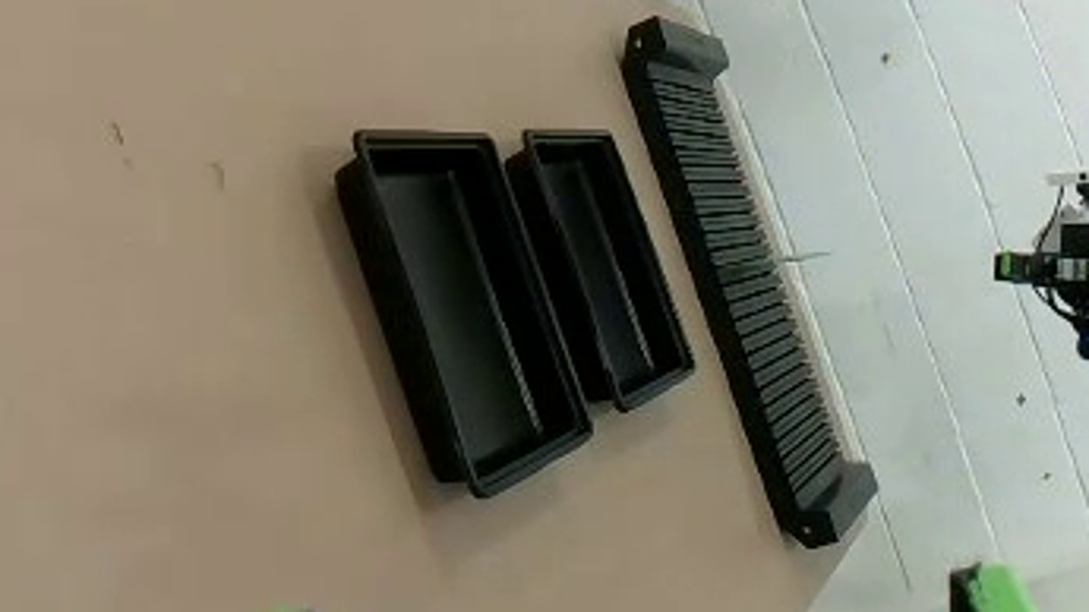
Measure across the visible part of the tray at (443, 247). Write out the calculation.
Actual size ≈ 18.9 cm
Opposite edges: (403, 135), (522, 477)
Size in the image = √((522 - 403)² + (477 - 135)²) = 362 px
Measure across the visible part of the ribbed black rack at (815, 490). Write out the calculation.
Actual size ≈ 47.8 cm
Opposite edges: (658, 20), (838, 538)
Size in the image = √((838 - 658)² + (538 - 20)²) = 548 px
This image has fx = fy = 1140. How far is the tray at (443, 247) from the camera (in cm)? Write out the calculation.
Depth = focal length · actual size / size in the image = 1140 · 18.9 / 362 = 59.5 cm
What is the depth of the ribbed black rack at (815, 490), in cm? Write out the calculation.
Depth = focal length · actual size / size in the image = 1140 · 47.8 / 548 = 99.4 cm
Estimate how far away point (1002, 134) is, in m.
2.050
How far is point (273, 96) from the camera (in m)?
0.534
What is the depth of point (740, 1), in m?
2.215
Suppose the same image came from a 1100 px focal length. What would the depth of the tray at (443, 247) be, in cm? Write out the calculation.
Depth = focal length · actual size / size in the image = 1100 · 18.9 / 362 = 57.4 cm
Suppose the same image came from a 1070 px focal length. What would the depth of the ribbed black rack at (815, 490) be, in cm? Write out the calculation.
Depth = focal length · actual size / size in the image = 1070 · 47.8 / 548 = 93.3 cm
